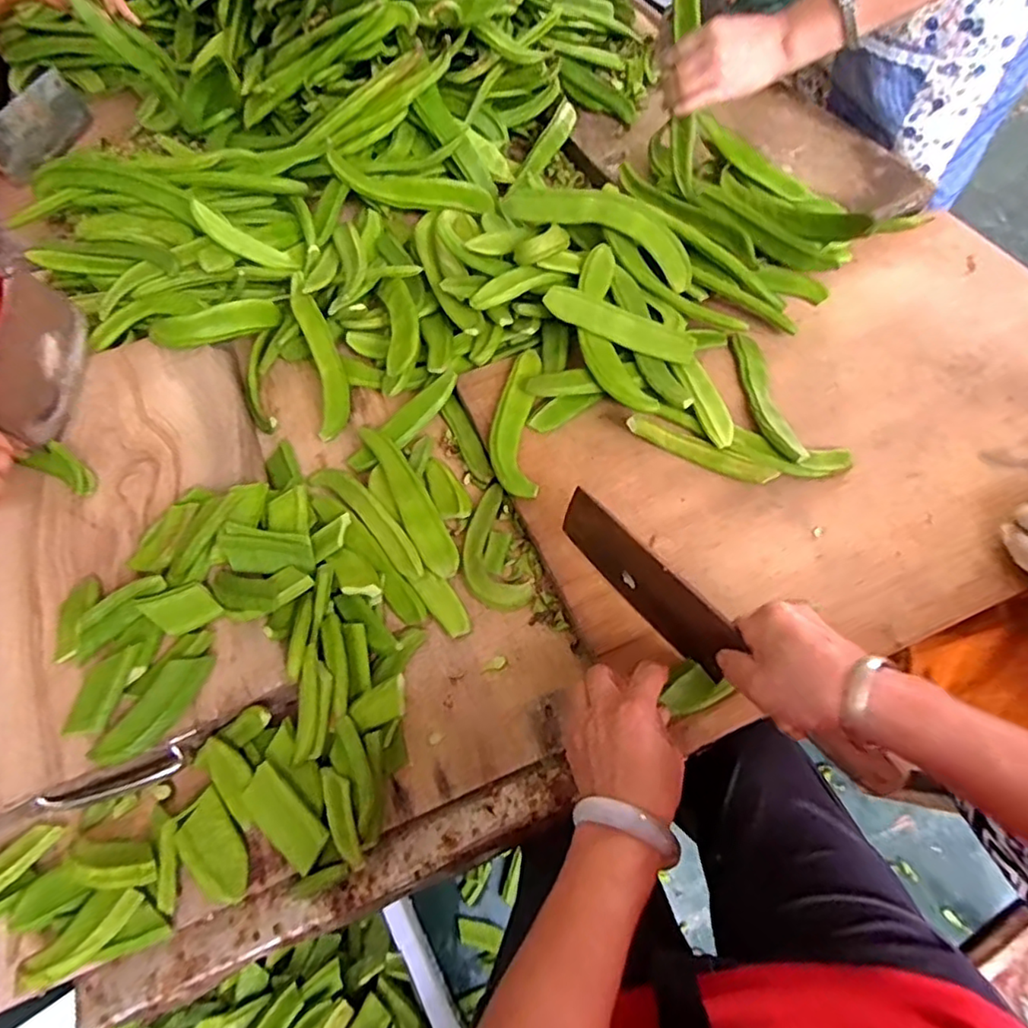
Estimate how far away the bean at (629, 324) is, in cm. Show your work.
Opposite edges: (543, 295), (694, 356)
Actual size ≈ 16.4 cm
Apparent size = √((694 − 543)² + (356 − 295)²) = 163 px
Focal length ≈ 610 px
Distance = focal length × actual size ÷ apparent size = 610 × 16.4 ÷ 163 = 61.4 cm
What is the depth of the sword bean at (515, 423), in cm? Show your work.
Opposite edges: (526, 350), (520, 498)
Actual size ≈ 15.0 cm
Apparent size = √((526 − 520)² + (498 − 350)²) = 148 px
Distance = focal length × actual size ÷ apparent size = 610 × 15.0 ÷ 148 = 61.8 cm
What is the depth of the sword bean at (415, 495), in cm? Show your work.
Opposite edges: (366, 428), (451, 578)
Actual size ≈ 16.8 cm
Apparent size = √((451 − 366)² + (578 − 428)²) = 172 px
Distance = focal length × actual size ÷ apparent size = 610 × 16.8 ÷ 172 = 59.6 cm
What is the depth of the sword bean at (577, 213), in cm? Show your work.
Opposite edges: (507, 194), (691, 275)
Actual size ≈ 22.0 cm
Apparent size = √((691 − 507)² + (275 − 194)²) = 201 px
Distance = focal length × actual size ÷ apparent size = 610 × 22.0 ÷ 201 = 66.8 cm
